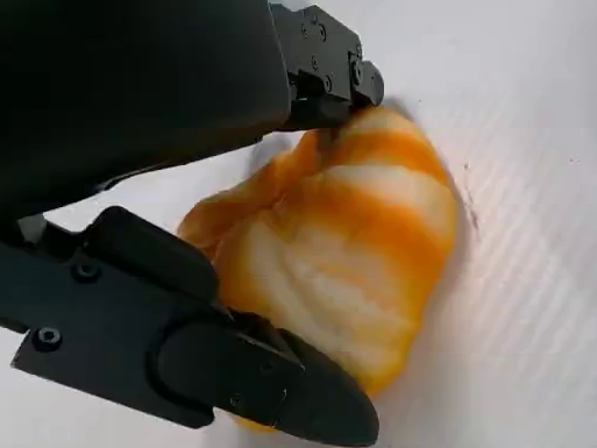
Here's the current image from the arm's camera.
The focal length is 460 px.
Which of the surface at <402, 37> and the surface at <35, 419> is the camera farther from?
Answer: The surface at <35, 419>
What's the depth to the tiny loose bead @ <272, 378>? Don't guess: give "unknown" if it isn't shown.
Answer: unknown
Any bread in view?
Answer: Yes
